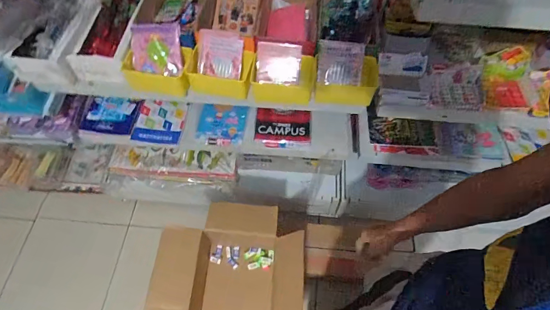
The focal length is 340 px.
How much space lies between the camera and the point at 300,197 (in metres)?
1.337

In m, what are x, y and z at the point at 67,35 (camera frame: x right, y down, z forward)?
(-0.519, -0.296, 0.868)

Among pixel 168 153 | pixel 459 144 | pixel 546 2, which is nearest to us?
pixel 546 2

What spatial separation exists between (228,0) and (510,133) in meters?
0.995

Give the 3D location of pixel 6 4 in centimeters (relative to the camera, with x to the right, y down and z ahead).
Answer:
(-60.4, -33.7, 78.5)

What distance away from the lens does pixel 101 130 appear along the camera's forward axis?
107.3cm

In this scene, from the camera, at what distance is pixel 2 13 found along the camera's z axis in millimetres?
790

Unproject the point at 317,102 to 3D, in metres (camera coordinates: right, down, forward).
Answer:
(0.110, -0.134, 0.876)

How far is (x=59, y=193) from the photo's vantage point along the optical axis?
136.1 centimetres

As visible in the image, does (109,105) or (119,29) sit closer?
(119,29)

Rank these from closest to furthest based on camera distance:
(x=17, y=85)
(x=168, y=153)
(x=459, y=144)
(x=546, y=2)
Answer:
(x=546, y=2)
(x=17, y=85)
(x=459, y=144)
(x=168, y=153)

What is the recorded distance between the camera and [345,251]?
1212 millimetres

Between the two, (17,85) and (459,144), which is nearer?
(17,85)

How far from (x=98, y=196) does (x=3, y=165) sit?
39.8 centimetres

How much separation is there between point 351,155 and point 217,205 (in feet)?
1.586

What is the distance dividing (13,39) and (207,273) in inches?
29.11

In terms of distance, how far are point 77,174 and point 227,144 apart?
2.367 feet

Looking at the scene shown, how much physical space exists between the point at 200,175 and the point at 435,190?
0.908m

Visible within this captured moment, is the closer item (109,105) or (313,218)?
(109,105)

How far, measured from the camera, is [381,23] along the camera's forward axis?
0.977 m

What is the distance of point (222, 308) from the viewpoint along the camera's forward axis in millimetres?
853

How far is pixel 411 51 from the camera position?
894mm

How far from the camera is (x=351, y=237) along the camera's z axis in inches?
48.19
